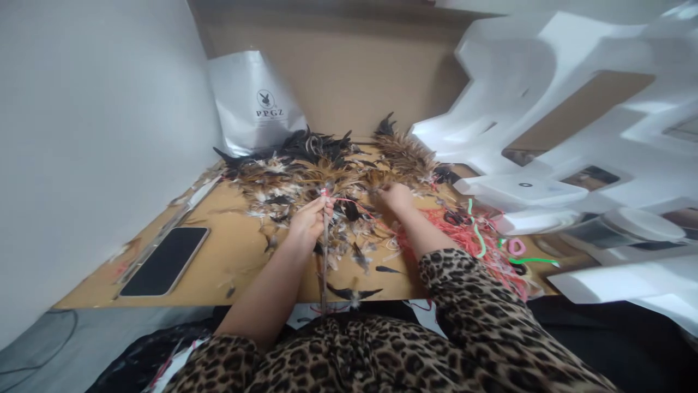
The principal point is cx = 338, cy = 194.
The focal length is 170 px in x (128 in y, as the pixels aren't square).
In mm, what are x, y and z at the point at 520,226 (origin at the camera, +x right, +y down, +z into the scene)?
(421, 99, 399)

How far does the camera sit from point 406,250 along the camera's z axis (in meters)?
0.380

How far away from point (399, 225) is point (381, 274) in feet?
0.504

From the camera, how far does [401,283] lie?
0.337 m

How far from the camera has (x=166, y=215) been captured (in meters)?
0.411

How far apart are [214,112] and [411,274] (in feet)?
2.477

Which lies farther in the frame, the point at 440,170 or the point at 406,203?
the point at 440,170

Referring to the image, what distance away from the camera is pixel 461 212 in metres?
0.493

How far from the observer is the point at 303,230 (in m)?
0.303

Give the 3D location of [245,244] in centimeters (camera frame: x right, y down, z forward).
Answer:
(-20.4, 14.4, 37.8)

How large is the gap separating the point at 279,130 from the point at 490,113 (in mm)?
753

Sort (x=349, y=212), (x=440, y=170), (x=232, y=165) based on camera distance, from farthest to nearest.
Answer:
1. (x=440, y=170)
2. (x=232, y=165)
3. (x=349, y=212)

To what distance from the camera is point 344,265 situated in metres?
0.351

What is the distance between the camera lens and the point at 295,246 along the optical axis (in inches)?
11.31

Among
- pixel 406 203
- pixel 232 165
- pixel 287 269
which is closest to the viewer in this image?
pixel 287 269

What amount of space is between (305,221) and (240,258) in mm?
186

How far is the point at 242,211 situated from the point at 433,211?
19.97 inches

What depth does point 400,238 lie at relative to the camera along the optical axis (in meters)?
0.405

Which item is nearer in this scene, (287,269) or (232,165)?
(287,269)

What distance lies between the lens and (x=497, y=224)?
43.2 cm

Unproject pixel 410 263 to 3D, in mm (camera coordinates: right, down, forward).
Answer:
(153, 193, 364)

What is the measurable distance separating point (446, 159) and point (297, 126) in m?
0.609

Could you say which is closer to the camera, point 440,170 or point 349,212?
point 349,212
